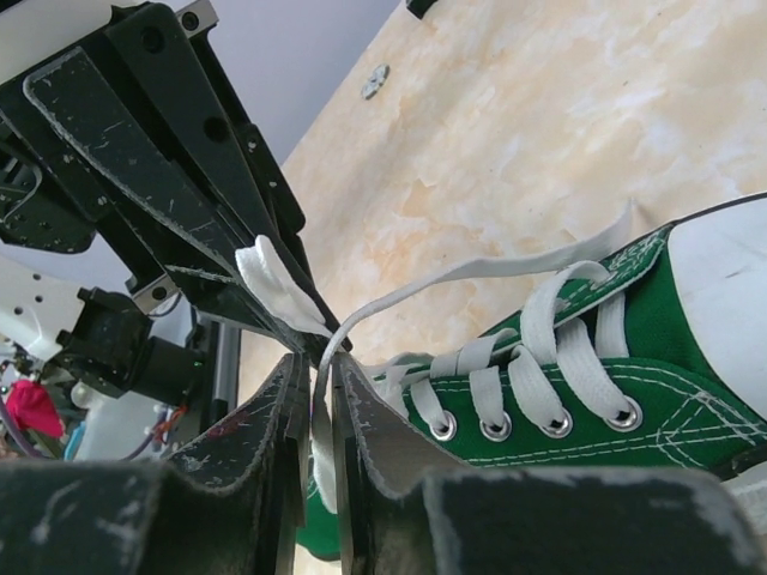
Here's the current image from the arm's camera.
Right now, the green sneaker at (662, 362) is 9.0 cm from the gripper tips.
